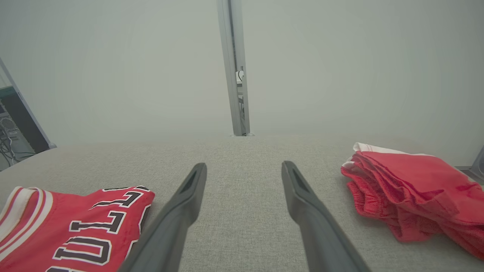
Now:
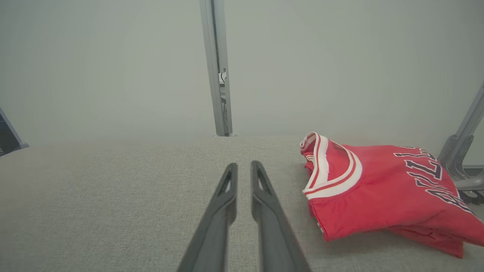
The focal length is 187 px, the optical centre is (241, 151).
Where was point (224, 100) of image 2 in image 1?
[241, 100]
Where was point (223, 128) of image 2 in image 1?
[240, 128]
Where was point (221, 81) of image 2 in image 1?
[238, 81]
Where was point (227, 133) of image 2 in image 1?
[244, 133]
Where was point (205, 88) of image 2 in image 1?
[222, 88]
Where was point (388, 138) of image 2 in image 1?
[420, 137]
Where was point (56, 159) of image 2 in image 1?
[78, 160]
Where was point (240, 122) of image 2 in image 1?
[258, 121]
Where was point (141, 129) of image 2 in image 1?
[160, 130]
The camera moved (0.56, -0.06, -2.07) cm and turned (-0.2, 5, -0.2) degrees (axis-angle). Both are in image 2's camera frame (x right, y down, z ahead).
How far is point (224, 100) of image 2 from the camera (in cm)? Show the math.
Match in image 1: (241, 100)
Lens distortion: small
With the camera's turn undone = (241, 100) rotated by (0.2, -5, 0.2) degrees = (225, 99)
Disparity in x = 225 - 224 = 1 px, too small to triangulate
Depth ≈ 74.9 cm
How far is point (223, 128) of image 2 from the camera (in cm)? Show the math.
Match in image 1: (240, 128)
Lens distortion: small
With the camera's turn undone = (240, 128) rotated by (0.2, -5, 0.2) degrees = (224, 127)
Disparity in x = 224 - 223 = 1 px, too small to triangulate
Depth ≈ 80.2 cm
